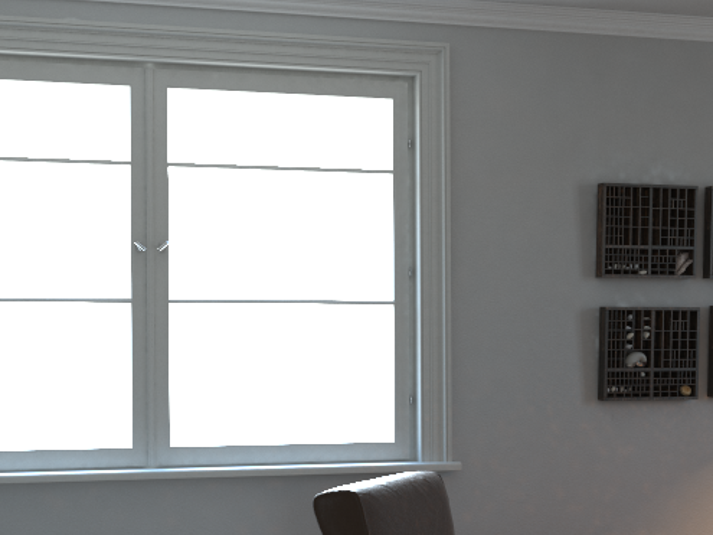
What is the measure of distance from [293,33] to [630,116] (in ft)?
5.22

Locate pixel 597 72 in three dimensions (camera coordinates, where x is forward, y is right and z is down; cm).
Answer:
(581, 106, -86)

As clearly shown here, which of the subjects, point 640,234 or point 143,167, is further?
point 640,234

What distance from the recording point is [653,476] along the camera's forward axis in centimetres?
576

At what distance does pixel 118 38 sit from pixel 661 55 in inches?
96.2

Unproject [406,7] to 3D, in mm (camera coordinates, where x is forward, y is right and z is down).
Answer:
(5518, 210, -1091)

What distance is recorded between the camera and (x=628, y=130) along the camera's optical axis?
584cm

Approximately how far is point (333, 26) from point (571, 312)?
161 centimetres

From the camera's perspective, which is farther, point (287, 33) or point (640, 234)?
point (640, 234)

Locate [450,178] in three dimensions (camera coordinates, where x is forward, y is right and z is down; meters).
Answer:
(5.52, 0.40, -0.38)

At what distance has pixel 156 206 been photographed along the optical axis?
520 cm

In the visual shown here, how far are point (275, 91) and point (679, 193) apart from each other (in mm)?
1891

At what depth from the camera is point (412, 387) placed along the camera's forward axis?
5502 millimetres

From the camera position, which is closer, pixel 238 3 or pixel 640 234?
pixel 238 3

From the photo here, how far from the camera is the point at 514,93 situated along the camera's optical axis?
5682 millimetres

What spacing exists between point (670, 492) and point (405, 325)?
1458 millimetres

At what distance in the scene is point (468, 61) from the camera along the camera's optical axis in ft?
18.5

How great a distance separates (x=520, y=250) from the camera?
564 centimetres

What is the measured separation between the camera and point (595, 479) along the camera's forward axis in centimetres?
567

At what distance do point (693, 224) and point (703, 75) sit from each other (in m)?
0.69

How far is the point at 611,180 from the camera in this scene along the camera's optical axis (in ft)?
19.0
